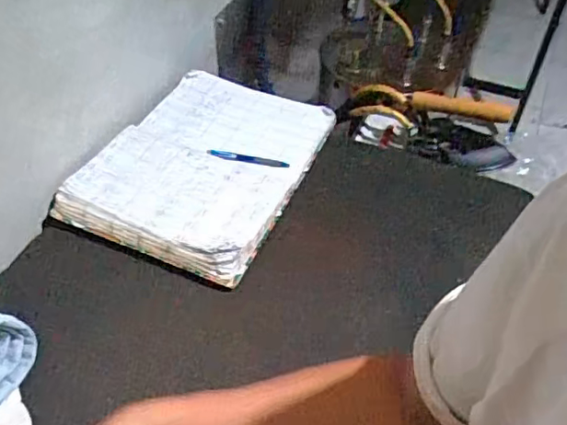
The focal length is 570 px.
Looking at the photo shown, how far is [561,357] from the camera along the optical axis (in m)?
0.242

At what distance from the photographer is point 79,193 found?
0.864 meters

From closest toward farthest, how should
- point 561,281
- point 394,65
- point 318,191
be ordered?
1. point 561,281
2. point 318,191
3. point 394,65

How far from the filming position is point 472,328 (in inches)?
13.16

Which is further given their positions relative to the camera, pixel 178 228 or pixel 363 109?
pixel 363 109

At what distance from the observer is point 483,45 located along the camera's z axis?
241.0 cm

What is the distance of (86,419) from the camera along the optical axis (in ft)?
2.726

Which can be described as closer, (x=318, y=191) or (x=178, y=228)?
(x=178, y=228)

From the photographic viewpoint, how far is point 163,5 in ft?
3.950

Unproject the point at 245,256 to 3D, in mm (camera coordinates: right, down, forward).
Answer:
(-54, 61, 803)

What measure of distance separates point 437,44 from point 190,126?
0.817 meters

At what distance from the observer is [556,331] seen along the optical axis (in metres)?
0.247

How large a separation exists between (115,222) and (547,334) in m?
0.690

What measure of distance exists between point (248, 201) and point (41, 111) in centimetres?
32.5

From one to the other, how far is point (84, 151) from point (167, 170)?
0.435ft

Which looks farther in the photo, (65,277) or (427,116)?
(427,116)

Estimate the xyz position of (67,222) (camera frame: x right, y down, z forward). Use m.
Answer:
(-0.320, 0.014, 0.847)

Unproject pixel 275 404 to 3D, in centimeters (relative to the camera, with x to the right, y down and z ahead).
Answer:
(-0.6, 14.4, 42.9)

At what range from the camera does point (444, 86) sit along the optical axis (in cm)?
167.3

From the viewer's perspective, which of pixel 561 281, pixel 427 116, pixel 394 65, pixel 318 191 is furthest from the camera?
pixel 394 65

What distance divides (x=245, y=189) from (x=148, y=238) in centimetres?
17.1

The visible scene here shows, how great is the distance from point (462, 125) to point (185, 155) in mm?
501

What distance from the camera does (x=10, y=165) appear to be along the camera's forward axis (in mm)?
793
